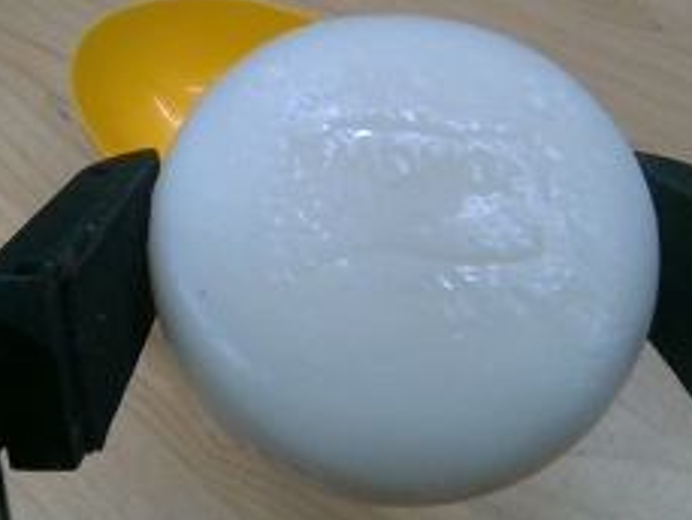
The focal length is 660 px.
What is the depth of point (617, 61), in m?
0.26
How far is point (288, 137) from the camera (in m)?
0.08
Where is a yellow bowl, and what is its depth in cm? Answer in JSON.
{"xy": [164, 43], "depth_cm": 20.9}
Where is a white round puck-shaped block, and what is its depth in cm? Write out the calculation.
Location: (403, 252)
Edge pixels: (152, 260), (657, 260)
Span in pixels = 657 - 152 = 505 px
Real span ≈ 6.2 cm
Distance from the camera = focal length × real span / span in pixels = 660 × 6.2 / 505 = 8.1 cm
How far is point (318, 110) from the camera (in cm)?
8.3
